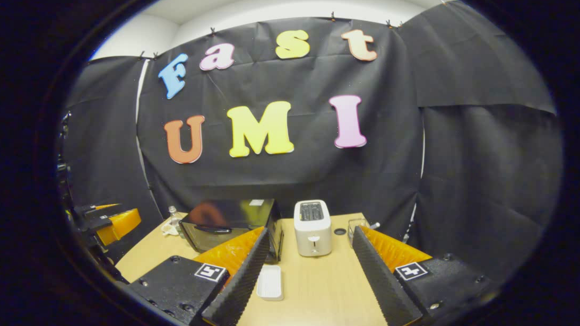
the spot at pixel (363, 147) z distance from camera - 78.4 cm.
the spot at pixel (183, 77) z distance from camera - 81.2 cm.
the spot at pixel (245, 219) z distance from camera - 46.6 cm.
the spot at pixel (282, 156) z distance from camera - 83.8 cm.
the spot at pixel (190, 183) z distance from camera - 90.4 cm.
